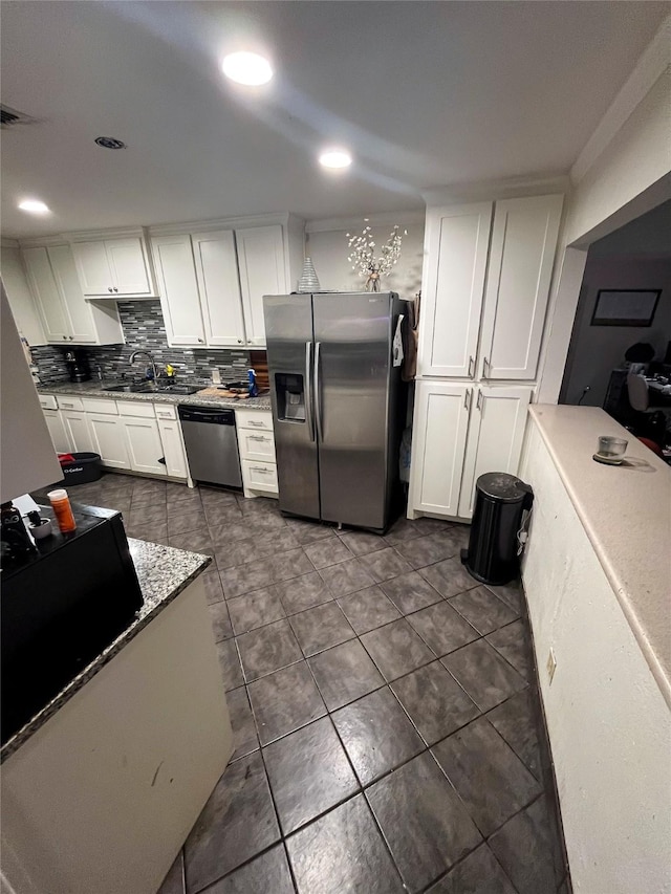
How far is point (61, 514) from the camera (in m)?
0.765
